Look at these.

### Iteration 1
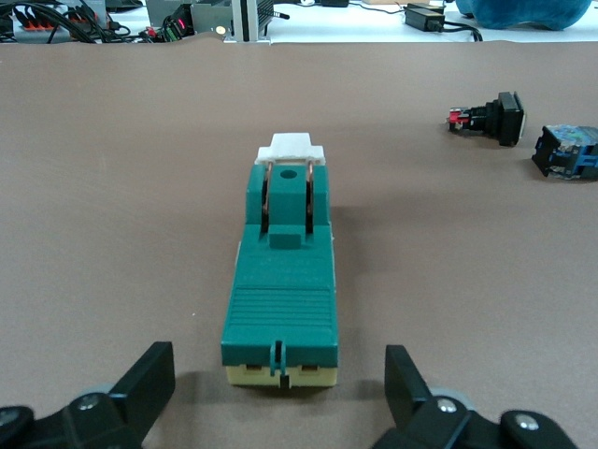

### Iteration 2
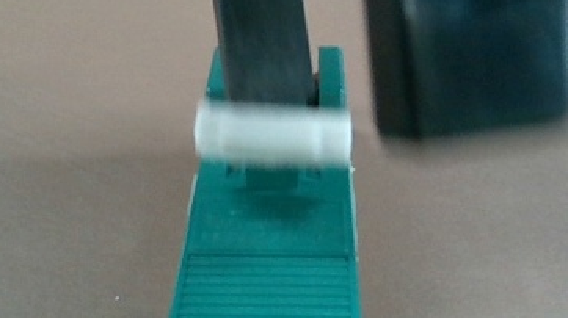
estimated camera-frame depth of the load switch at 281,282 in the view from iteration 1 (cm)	15
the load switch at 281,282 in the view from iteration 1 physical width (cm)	4
